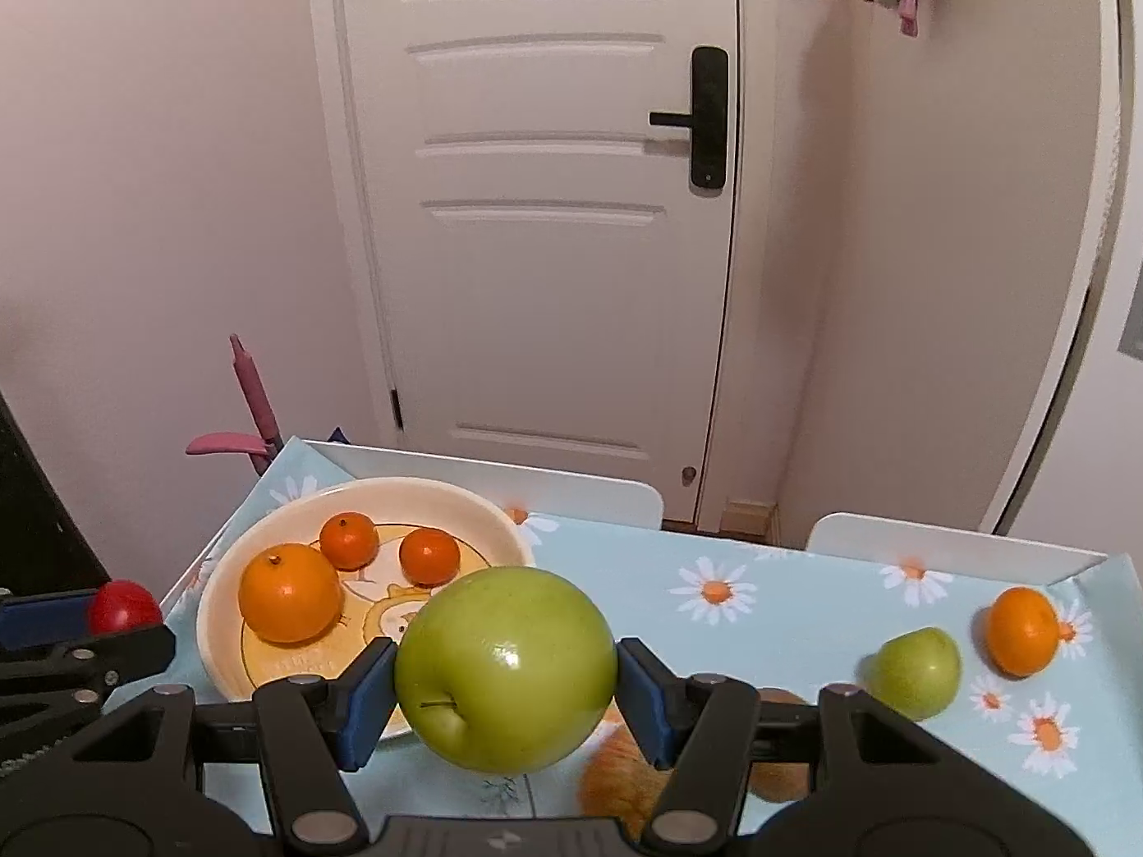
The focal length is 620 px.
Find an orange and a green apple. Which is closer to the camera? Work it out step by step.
Orange: pixel (290, 594), depth ≈ 32.1 cm
Green apple: pixel (504, 672), depth ≈ 11.5 cm
Comparison: 11.5 < 32.1
Answer: green apple
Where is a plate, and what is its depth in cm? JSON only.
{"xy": [381, 602], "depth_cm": 36.8}
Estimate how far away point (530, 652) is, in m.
0.117
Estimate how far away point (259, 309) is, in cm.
103.3
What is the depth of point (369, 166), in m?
1.128
